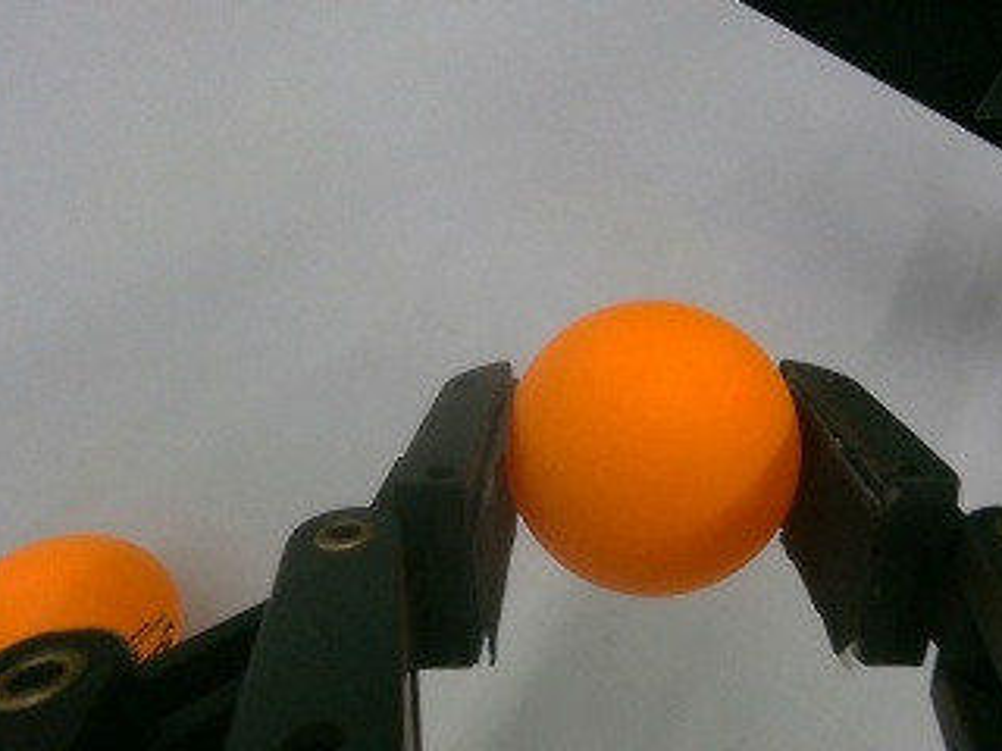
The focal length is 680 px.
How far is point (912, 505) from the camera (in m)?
0.064
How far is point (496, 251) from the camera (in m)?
0.262
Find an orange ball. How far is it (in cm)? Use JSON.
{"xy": [655, 427], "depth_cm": 7.1}
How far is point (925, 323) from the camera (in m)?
0.309
